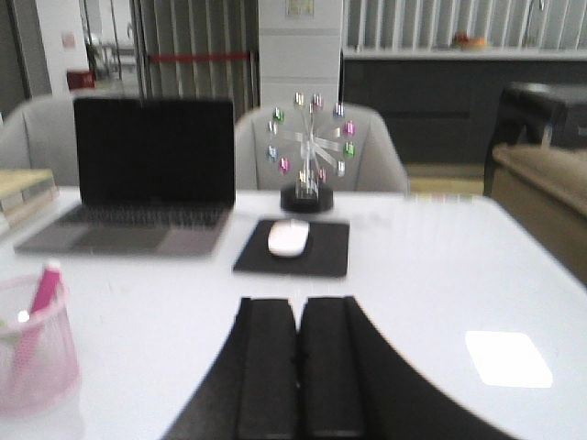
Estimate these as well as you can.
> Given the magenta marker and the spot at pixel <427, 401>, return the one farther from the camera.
The magenta marker.
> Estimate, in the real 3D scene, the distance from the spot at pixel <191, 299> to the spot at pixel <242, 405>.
About 52.4 centimetres.
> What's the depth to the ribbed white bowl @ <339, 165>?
I can't answer that: there isn't a ribbed white bowl in the photo.
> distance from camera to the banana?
I don't see any banana in this image.
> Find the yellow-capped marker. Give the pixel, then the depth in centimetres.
This photo doesn't show any yellow-capped marker.
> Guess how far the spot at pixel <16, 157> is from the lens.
About 119.6 centimetres.
